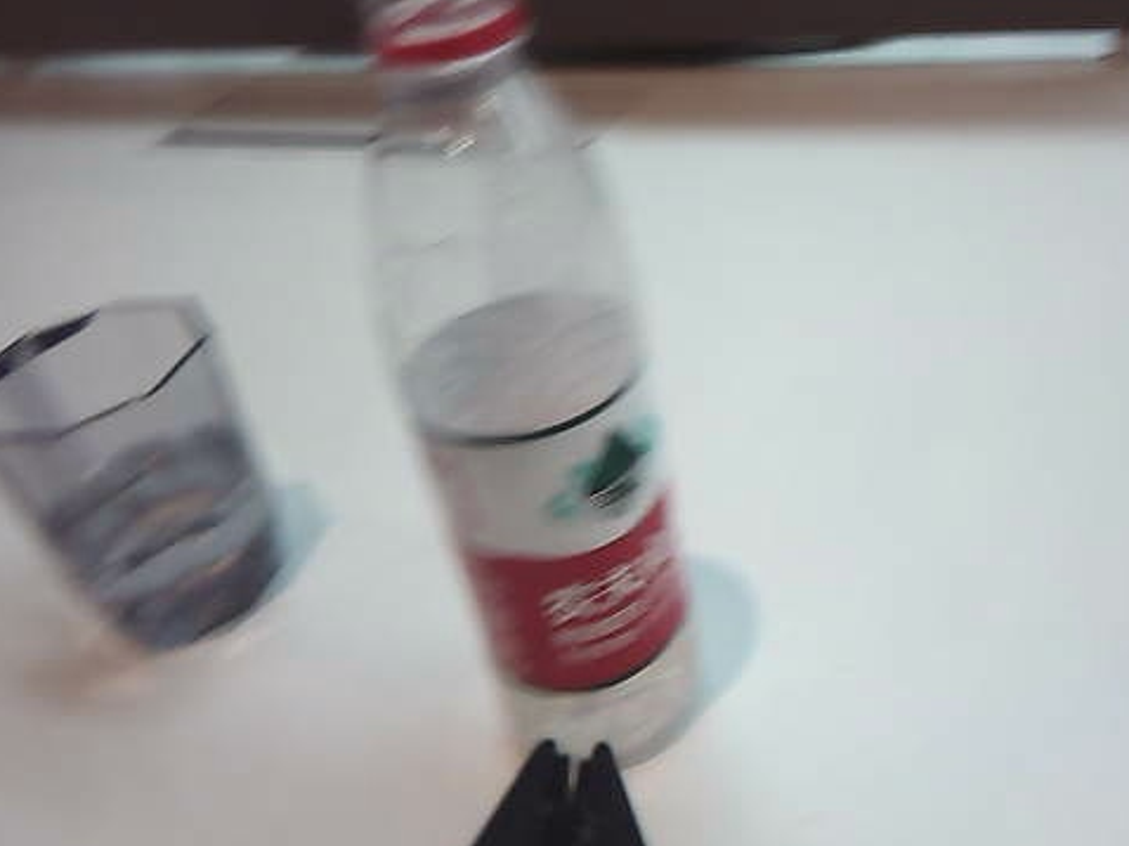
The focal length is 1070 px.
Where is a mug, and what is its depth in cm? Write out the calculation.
Position in the image: (131, 471)
Edges: (60, 321), (191, 643)
Size in the image = √((191 - 60)² + (643 - 321)²) = 348 px
Real size ≈ 12.5 cm
Depth = focal length · real size / size in the image = 1070 · 12.5 / 348 = 38.4 cm
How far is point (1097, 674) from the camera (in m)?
0.322
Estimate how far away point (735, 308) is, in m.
0.518
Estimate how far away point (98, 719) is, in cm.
37.0
